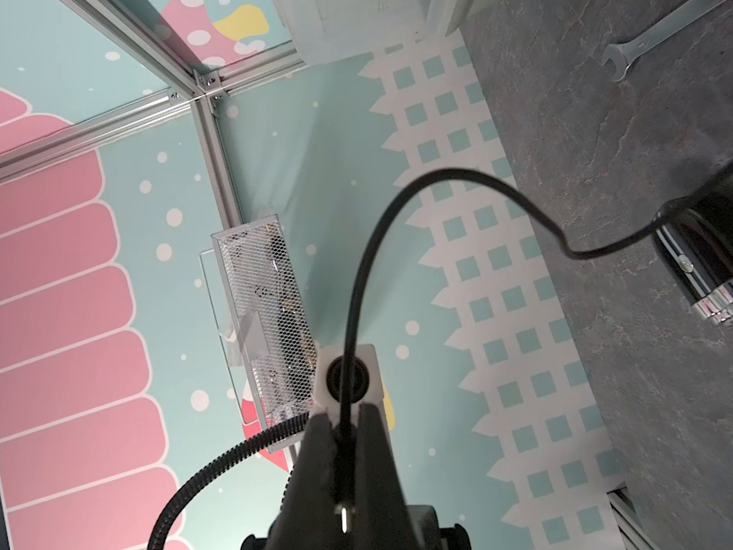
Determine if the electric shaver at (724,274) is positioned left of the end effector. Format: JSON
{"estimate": false}
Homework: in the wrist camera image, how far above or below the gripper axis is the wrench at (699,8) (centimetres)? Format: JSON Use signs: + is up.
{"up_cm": 8.6}
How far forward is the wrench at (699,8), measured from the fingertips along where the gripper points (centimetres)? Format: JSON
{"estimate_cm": 17.7}
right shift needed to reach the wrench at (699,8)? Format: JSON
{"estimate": true}
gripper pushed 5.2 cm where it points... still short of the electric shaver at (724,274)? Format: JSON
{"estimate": true}
